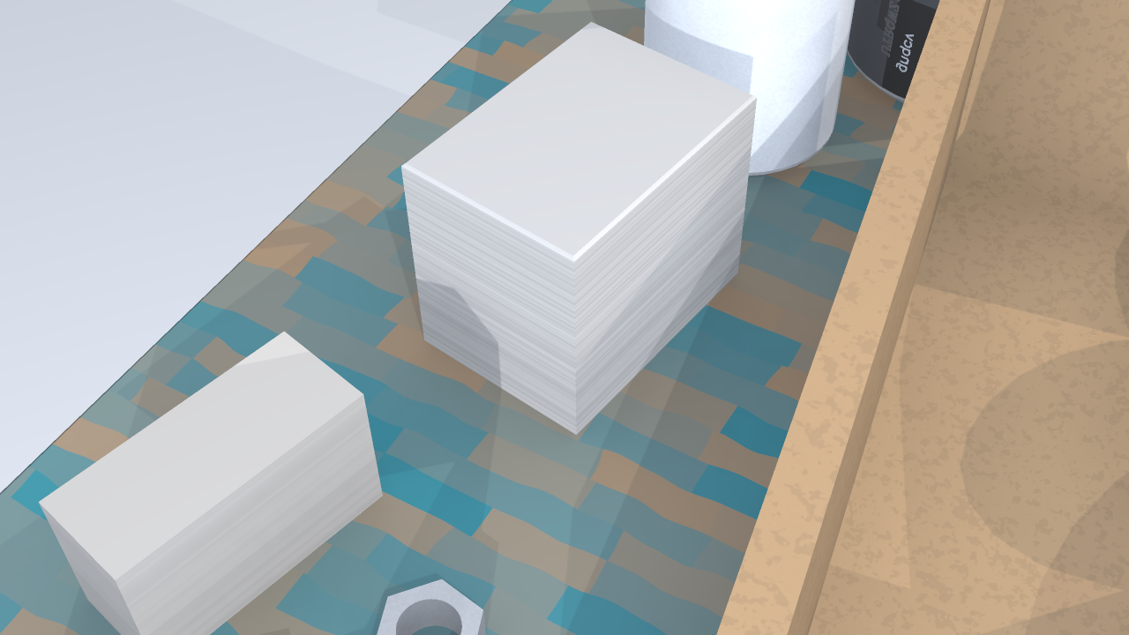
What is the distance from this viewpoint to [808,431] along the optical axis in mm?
219

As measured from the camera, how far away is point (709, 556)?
291mm

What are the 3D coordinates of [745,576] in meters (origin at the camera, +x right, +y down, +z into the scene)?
(0.026, 0.037, 0.201)

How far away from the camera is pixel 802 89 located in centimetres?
34.9

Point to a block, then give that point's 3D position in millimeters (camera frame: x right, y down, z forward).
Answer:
[219, 495], at (-65, 33, 262)

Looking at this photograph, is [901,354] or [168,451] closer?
[168,451]

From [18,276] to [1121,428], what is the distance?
4.055 ft

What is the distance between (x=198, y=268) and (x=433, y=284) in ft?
3.597

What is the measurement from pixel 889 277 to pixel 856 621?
0.076 metres

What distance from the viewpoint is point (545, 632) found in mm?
280

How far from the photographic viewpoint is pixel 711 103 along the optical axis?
30.4 centimetres

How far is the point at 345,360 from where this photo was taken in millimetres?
330

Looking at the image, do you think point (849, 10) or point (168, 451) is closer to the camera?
point (168, 451)

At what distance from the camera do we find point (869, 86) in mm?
397

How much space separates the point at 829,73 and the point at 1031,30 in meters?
0.050

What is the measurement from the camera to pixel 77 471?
0.309 metres

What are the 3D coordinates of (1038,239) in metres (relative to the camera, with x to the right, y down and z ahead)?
(0.119, -0.020, 0.350)

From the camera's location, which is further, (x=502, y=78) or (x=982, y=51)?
(x=502, y=78)
